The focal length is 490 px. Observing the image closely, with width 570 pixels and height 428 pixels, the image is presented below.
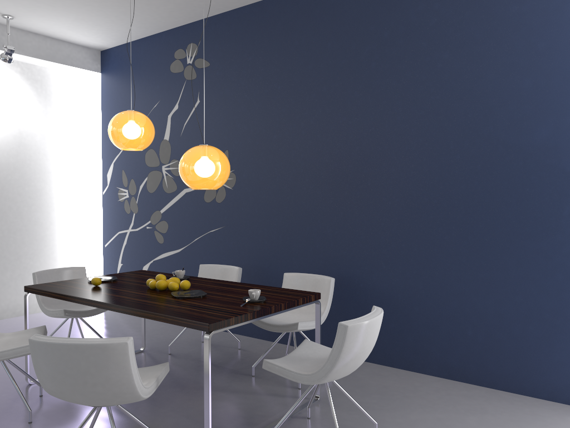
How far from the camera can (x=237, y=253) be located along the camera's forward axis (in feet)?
17.5

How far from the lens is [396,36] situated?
4.20m

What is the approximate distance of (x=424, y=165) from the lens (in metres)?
4.08

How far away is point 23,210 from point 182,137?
231cm

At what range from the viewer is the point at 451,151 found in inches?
155

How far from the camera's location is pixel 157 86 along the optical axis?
6065mm

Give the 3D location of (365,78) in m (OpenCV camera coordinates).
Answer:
(0.72, -1.20, 4.38)

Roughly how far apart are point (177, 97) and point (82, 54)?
5.69ft

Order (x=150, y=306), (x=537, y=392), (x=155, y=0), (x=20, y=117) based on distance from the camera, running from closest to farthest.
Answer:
(x=150, y=306) < (x=537, y=392) < (x=155, y=0) < (x=20, y=117)

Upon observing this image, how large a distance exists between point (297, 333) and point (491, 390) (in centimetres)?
184

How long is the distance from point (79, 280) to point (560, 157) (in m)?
3.84

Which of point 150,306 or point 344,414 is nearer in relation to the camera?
point 150,306

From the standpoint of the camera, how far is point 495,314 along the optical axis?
377 centimetres

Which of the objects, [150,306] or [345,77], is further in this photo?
[345,77]

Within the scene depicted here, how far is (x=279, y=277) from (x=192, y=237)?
51.9 inches

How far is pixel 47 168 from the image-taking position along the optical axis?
21.3ft

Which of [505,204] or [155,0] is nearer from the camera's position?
[505,204]

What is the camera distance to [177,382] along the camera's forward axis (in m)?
3.95

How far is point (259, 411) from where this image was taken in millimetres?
3403

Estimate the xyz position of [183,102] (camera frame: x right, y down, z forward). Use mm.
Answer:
(-1192, -1303, 5792)

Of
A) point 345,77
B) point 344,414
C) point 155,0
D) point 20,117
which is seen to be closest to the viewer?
point 344,414

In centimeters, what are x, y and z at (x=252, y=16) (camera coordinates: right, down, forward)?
(-33, -205, 513)

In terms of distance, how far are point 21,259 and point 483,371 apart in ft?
17.9
